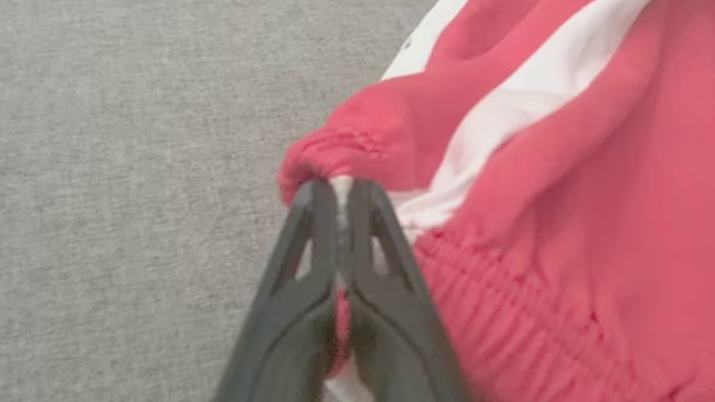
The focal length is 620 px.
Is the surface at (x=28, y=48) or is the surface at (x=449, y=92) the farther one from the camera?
The surface at (x=28, y=48)

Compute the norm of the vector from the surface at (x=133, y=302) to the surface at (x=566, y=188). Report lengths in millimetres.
112 mm

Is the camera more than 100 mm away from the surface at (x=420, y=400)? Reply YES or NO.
NO

